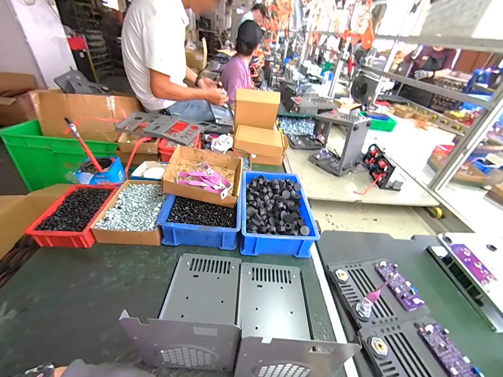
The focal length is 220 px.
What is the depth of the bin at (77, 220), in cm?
59.2
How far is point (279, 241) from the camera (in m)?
0.622
